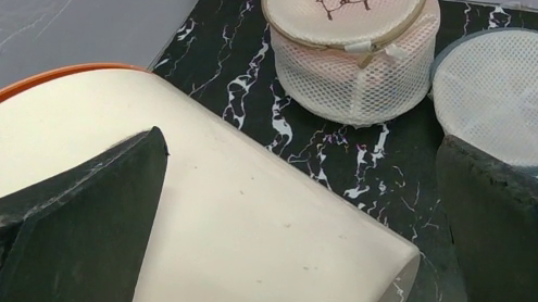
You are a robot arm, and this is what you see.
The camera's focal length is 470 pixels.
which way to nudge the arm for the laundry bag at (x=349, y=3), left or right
Right.

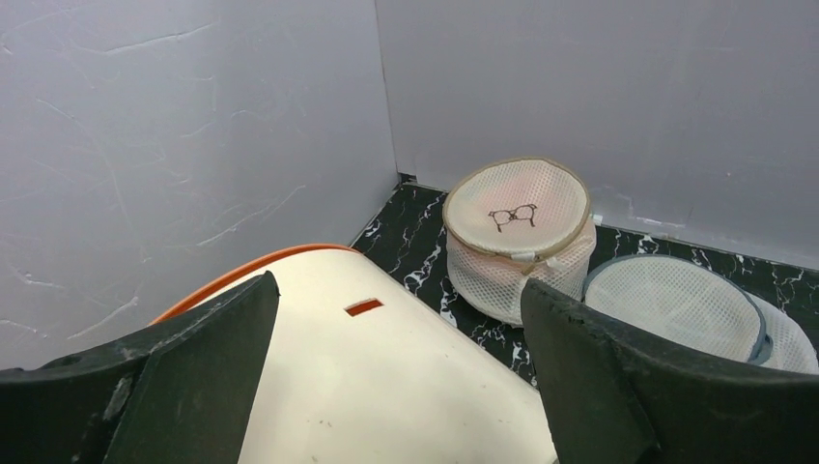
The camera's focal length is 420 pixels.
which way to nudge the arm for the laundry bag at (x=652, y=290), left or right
Right.

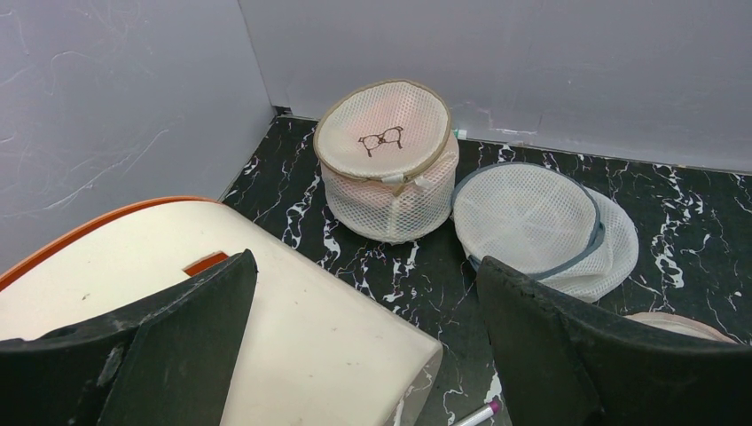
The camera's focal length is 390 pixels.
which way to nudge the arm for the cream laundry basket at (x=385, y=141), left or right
Right.

